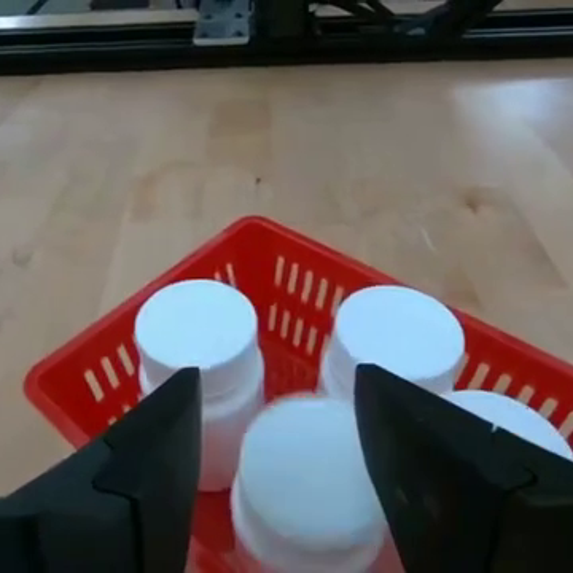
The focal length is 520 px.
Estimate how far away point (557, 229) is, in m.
0.284
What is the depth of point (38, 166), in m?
0.354
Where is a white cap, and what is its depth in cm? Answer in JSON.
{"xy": [196, 323], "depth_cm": 15.1}
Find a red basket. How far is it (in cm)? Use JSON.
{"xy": [295, 277], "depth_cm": 20.8}
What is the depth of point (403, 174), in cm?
33.0
